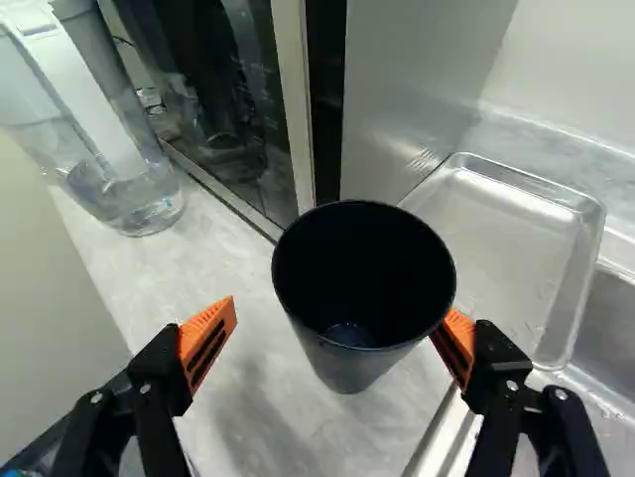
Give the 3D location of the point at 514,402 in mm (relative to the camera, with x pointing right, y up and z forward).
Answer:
(78, -65, 94)

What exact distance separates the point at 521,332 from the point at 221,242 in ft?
1.222

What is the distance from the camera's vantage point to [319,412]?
0.208 m

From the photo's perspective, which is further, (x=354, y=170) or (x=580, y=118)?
(x=580, y=118)

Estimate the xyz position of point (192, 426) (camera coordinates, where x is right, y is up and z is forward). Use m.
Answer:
(-0.120, -0.161, 0.205)

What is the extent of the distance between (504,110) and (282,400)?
20.61 inches

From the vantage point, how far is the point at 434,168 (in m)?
0.376

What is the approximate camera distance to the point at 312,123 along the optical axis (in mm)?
144

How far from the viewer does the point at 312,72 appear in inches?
4.92

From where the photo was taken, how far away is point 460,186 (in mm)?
396

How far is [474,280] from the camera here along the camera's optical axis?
0.278 metres

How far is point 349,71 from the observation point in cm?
13.3

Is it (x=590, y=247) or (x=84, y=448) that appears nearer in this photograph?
(x=84, y=448)

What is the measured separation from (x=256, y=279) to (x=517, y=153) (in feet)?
1.521

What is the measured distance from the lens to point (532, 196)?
0.371 meters

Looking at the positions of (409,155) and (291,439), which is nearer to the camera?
(291,439)

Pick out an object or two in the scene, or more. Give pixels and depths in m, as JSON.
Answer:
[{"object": "cup", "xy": [363, 287], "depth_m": 0.187}, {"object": "counter", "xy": [248, 407], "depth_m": 0.213}, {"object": "flat metal tray", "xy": [506, 248], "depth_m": 0.309}]

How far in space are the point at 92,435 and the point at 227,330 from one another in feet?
0.286
